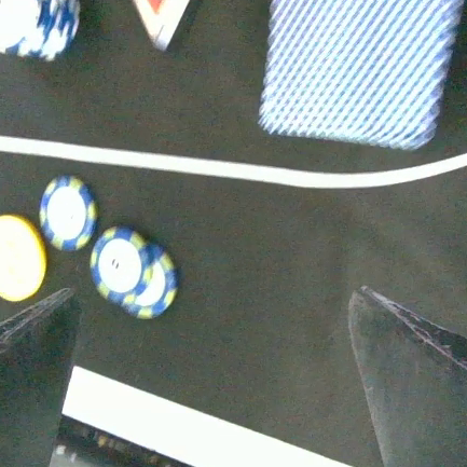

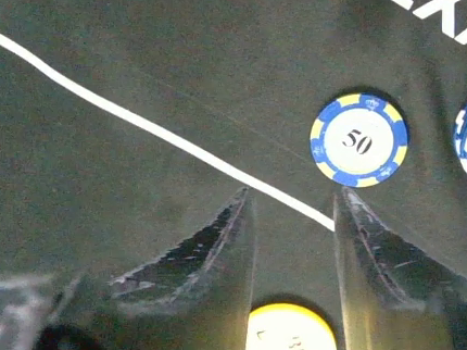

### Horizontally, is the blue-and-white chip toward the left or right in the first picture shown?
Left

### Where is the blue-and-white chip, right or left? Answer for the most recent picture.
Right

